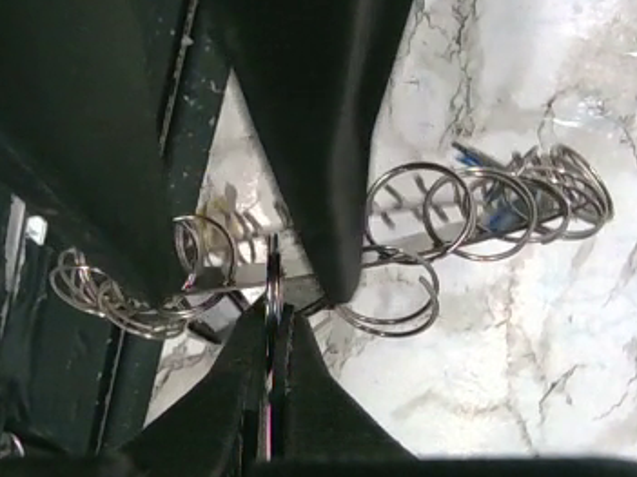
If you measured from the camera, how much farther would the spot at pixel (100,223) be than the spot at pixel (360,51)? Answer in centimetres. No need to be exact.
3 centimeters

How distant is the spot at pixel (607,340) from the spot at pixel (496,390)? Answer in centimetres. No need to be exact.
6 centimeters

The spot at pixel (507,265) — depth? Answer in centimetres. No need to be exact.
33 centimeters

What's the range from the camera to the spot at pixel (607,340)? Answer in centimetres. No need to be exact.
33 centimeters

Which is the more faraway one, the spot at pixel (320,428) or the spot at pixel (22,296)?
the spot at pixel (22,296)

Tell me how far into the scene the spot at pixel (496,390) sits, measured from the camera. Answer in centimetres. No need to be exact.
34 centimeters

